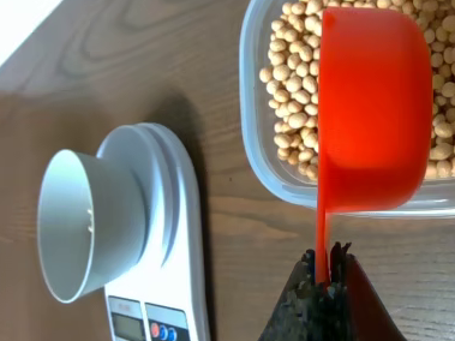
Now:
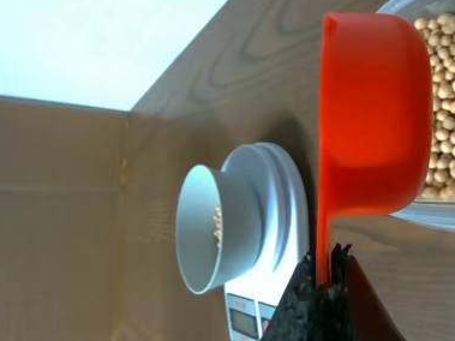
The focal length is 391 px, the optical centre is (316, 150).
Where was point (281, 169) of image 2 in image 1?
[167, 153]
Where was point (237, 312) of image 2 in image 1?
[120, 316]
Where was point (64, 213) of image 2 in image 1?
out of view
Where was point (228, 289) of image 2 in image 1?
[109, 291]
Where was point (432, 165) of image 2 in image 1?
hidden
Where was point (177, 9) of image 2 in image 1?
out of view
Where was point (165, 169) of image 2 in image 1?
[29, 156]
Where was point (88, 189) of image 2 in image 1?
out of view
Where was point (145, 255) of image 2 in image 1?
[7, 258]
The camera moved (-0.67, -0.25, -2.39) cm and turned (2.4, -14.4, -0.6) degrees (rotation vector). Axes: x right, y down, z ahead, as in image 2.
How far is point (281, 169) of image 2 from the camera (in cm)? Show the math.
Match in image 1: (167, 153)
Lens distortion: small
Without the rotation = (167, 153) rotated by (-2.4, 14.4, 0.6) degrees = (272, 168)
Shift in x = 272 - 281 = -9 px, too small to triangulate
Depth by eye ≈ 36.7 cm
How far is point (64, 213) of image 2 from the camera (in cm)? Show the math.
Match in image 1: out of view, so can't triangulate
Depth by eye ≈ 97.5 cm
